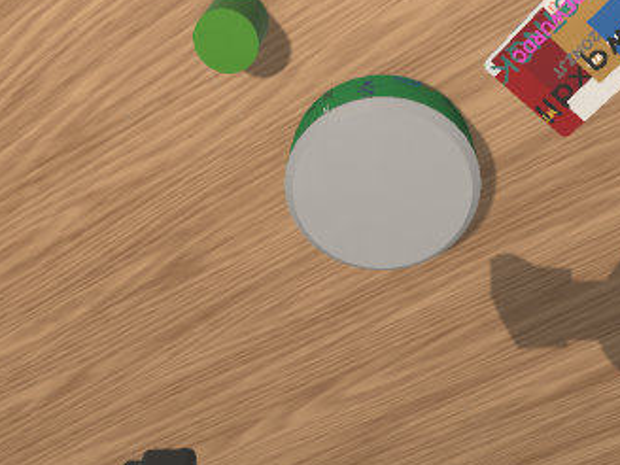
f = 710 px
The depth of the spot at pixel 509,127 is 31.9 centimetres.
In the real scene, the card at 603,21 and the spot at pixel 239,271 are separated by 21.0 centimetres, point to point.
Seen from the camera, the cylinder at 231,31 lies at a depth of 27.6 centimetres.
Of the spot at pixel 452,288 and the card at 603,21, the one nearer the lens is the card at 603,21.
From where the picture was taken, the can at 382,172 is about 29.8 centimetres away.
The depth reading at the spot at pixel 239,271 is 37.4 centimetres.
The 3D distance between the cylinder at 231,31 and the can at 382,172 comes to 8.3 centimetres.
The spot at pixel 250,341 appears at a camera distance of 40.0 centimetres.
